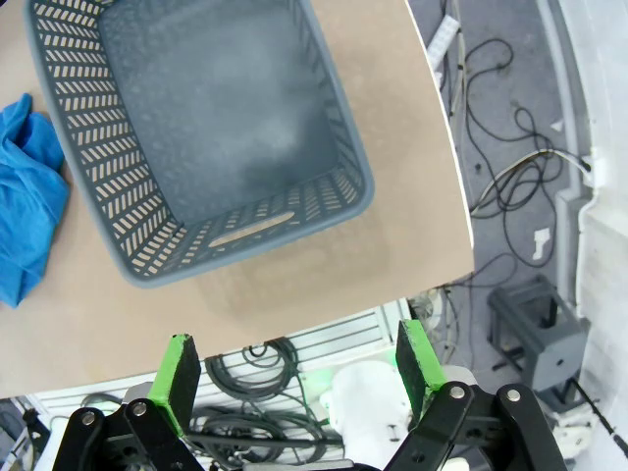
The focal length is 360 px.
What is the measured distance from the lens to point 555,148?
3.974 feet

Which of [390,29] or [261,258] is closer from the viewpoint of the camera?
[390,29]

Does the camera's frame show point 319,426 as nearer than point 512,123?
Yes

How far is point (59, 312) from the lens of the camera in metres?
0.436

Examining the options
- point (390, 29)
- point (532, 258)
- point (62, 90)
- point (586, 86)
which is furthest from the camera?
point (532, 258)

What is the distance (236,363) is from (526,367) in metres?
1.207

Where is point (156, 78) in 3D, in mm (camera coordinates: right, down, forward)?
(-168, -178, 324)

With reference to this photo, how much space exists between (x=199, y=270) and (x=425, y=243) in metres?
0.259

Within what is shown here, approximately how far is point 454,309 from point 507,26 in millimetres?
1226

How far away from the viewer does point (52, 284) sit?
1.370 feet

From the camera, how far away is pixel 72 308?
43.3cm

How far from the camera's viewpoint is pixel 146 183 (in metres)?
0.348

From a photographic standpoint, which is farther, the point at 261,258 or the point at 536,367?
the point at 536,367

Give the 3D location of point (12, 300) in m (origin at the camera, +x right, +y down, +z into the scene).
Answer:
(-0.445, 0.081, 0.382)

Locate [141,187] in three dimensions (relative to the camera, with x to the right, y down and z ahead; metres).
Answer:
(-0.179, -0.060, 0.336)

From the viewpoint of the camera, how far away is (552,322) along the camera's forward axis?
1.396 meters

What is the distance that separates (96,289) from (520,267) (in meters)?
1.598

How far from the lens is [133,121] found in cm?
34.0

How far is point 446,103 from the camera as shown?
1.145 meters

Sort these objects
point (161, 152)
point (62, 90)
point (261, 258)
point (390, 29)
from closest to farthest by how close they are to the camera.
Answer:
point (62, 90) < point (390, 29) < point (161, 152) < point (261, 258)

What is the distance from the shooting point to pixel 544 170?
49.35 inches

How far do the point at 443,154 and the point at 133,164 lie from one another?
33.1 centimetres

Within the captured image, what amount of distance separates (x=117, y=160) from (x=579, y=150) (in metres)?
1.621
